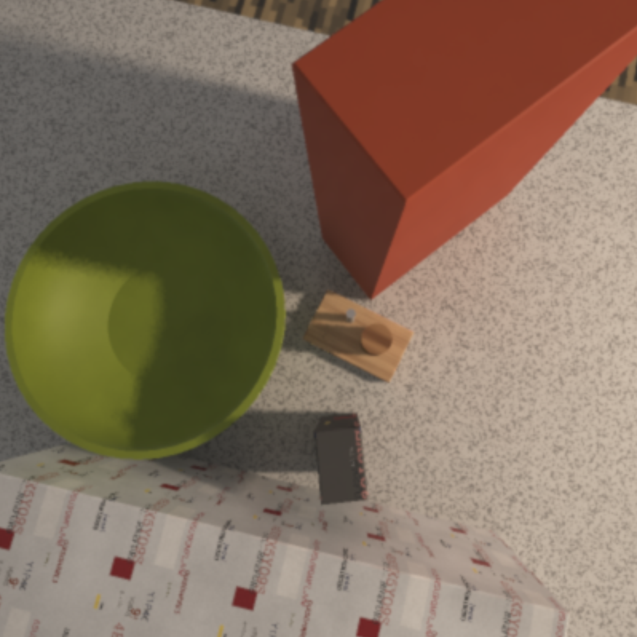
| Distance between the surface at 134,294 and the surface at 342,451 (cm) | 17.7 |
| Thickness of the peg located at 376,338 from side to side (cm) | 1.8 |
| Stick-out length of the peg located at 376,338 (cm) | 3.3 |
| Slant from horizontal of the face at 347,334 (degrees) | 0 |
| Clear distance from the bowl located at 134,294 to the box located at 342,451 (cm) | 3.5 |
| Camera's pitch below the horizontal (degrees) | 84 |
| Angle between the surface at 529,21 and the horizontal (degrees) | 0 |
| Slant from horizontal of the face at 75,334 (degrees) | 37 |
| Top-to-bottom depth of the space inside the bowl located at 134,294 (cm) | 4.4 |
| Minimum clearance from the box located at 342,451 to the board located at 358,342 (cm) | 2.5 |
